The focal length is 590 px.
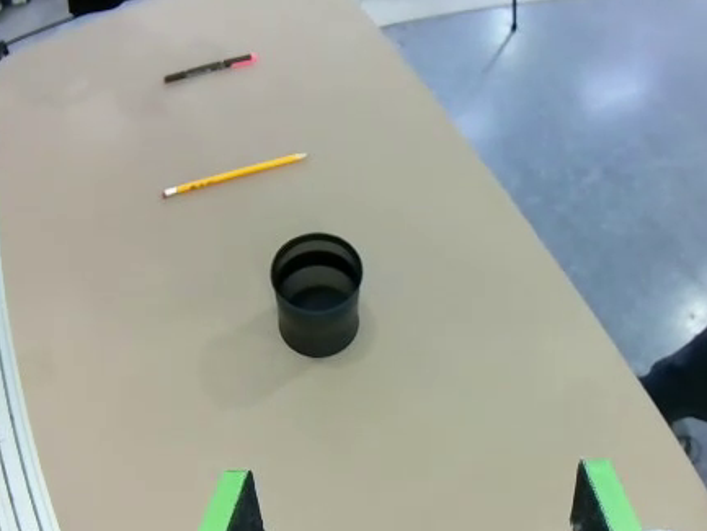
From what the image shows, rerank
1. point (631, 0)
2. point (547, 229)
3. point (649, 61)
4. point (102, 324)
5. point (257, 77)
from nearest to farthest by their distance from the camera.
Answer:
point (102, 324) → point (257, 77) → point (547, 229) → point (649, 61) → point (631, 0)

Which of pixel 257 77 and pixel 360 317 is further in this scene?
pixel 257 77

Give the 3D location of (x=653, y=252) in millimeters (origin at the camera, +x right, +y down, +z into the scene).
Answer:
(1013, -58, 1835)

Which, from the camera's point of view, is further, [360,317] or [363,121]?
[363,121]

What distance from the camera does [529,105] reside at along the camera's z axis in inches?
86.35

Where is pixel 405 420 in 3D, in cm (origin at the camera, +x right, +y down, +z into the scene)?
(4.9, 14.8, 55.3)

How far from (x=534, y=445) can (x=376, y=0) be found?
243.5cm

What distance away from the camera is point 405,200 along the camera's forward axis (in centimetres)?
69.3

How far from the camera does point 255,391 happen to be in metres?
0.566

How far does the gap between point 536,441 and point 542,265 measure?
207mm

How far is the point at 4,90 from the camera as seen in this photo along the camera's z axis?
80.2cm

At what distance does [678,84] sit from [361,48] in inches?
85.77

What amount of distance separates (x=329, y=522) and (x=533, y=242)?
384mm

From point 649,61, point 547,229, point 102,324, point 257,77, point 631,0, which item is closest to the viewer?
point 102,324

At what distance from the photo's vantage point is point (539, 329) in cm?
60.6

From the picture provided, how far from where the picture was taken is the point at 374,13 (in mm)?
2480

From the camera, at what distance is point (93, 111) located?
77.1 centimetres

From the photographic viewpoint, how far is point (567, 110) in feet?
7.200

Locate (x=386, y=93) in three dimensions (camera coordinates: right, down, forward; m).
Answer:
(0.042, -0.236, 0.793)

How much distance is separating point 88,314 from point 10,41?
7.811 feet

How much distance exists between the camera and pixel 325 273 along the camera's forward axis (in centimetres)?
58.0

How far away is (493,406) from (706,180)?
1.996 metres

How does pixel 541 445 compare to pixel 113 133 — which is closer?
pixel 541 445
